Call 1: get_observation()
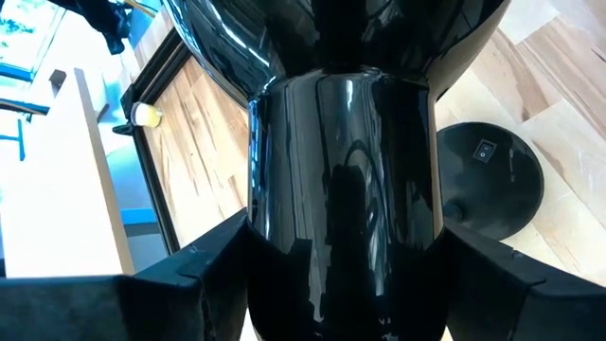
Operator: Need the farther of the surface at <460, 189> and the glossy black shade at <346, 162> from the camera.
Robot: The surface at <460, 189>.
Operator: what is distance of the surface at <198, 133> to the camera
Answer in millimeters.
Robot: 607 mm.
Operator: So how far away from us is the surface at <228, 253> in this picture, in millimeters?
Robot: 75 mm.
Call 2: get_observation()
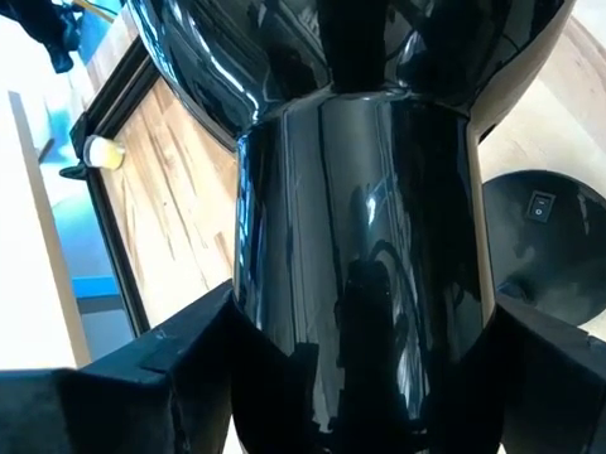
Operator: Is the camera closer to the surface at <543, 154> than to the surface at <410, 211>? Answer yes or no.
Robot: No.
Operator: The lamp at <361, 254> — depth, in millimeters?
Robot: 72 mm.
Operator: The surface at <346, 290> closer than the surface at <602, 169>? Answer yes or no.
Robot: Yes.
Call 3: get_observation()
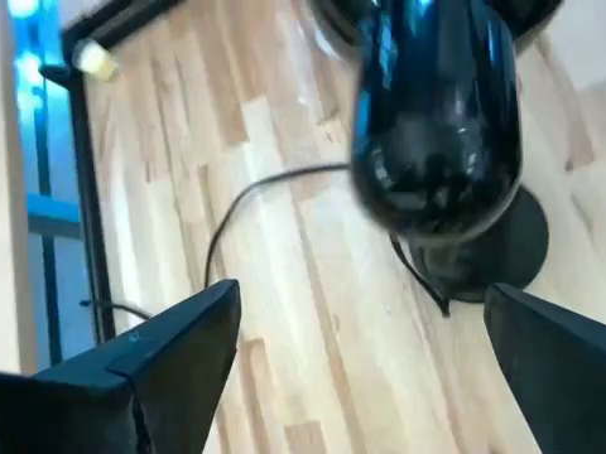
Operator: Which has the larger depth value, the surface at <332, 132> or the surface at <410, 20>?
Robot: The surface at <332, 132>.
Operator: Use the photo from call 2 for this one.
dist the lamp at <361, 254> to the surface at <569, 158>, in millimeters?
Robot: 321 mm.
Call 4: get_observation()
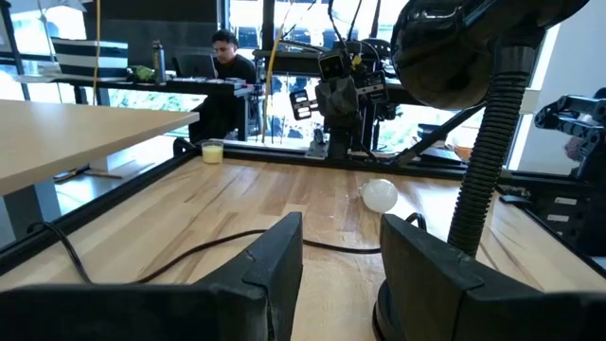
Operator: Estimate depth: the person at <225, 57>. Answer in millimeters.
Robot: 2311 mm.
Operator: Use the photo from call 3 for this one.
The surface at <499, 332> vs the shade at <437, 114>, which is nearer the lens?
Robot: The surface at <499, 332>.
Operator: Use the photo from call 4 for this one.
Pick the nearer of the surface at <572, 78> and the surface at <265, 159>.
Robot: The surface at <265, 159>.
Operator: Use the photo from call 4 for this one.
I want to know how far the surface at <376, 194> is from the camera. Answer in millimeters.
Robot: 542 mm.
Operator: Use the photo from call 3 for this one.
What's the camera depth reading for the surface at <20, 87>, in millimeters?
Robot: 750 mm.
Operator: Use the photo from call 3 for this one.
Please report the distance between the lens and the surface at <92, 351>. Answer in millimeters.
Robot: 69 mm.
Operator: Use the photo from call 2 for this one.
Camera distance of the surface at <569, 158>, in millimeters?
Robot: 317 mm.
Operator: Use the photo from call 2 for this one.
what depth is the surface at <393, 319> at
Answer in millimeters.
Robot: 71 mm.
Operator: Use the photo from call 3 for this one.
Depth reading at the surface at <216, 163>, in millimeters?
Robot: 558 mm.
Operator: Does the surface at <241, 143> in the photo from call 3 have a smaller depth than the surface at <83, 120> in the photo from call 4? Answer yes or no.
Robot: Yes.
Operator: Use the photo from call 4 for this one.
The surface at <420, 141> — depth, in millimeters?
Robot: 729 mm.
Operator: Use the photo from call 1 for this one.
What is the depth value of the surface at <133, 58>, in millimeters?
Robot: 760 mm.
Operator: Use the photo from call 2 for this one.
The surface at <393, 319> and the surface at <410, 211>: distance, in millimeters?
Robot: 19 mm.
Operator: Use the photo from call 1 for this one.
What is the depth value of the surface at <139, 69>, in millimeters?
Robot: 741 mm.
